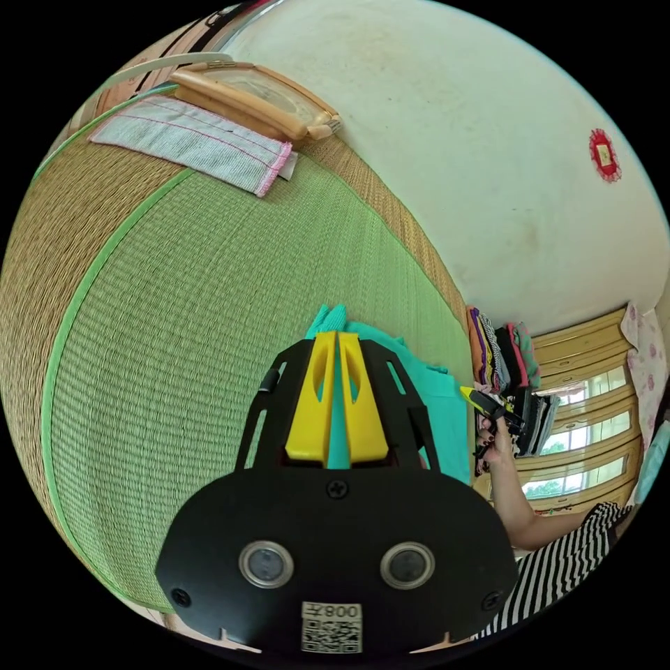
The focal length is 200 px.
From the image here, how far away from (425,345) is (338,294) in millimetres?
302

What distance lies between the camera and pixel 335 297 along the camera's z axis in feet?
0.95

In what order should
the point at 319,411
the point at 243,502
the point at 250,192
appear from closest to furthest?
the point at 243,502 < the point at 319,411 < the point at 250,192

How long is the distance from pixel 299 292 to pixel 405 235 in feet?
1.68

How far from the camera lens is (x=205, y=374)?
0.15 m

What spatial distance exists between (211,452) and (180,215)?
24.6 cm

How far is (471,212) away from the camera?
0.60 metres

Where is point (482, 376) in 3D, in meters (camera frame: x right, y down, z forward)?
(0.778, 0.190, 0.878)

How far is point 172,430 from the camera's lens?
0.12 metres

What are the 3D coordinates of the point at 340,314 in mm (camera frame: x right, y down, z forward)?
(3, -36, 265)

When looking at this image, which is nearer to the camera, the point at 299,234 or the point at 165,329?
the point at 165,329

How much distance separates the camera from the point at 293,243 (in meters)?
0.25

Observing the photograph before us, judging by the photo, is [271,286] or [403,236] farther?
[403,236]

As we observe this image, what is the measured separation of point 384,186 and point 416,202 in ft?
0.53

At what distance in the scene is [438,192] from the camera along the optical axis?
0.58 metres

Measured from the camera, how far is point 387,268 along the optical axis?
1.407 ft

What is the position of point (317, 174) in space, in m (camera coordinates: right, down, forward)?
(-0.043, -0.359, 0.334)

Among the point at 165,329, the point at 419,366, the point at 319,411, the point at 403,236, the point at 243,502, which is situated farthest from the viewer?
the point at 403,236

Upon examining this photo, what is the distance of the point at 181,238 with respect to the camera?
14.7 centimetres

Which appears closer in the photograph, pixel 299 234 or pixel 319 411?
pixel 319 411

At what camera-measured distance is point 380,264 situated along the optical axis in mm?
407

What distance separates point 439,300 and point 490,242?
0.47m

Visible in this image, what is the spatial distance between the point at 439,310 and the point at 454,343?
0.568 feet
